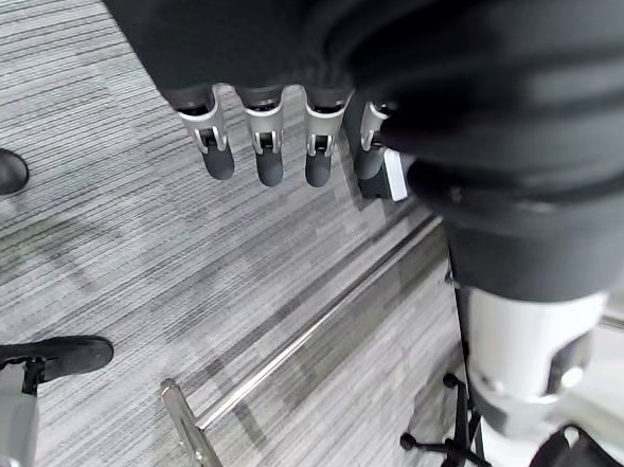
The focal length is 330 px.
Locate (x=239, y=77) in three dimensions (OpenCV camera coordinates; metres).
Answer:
(-0.015, -0.032, 0.071)

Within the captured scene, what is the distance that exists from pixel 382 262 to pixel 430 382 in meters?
0.785

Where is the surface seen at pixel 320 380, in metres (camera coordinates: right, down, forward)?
(0.023, 0.410, 0.895)

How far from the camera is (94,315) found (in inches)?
21.98

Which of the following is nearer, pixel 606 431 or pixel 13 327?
pixel 13 327

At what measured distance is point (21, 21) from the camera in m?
0.474

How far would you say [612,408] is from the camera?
1.002 m

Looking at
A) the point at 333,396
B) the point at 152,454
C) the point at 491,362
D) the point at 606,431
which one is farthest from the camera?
the point at 606,431

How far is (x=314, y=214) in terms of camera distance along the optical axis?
818 mm

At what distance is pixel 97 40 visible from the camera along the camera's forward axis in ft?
1.733

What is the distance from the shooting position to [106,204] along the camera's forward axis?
21.82 inches

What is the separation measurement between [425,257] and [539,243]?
1125mm

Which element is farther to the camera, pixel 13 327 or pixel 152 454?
pixel 152 454

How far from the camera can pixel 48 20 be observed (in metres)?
0.491

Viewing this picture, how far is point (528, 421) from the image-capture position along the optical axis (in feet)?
0.453

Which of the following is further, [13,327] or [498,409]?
[13,327]

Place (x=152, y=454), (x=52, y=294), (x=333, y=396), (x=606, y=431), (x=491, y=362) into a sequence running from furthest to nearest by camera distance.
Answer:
(x=606, y=431) → (x=333, y=396) → (x=152, y=454) → (x=52, y=294) → (x=491, y=362)

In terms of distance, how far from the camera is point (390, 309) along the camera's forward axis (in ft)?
3.450

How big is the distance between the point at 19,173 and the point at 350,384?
35.55 inches

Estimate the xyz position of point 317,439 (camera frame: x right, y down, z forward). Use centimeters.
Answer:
(1.5, 59.4, 91.6)

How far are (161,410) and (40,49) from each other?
63.3cm

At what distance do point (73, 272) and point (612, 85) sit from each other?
652 mm

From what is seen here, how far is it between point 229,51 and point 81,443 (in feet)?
2.456
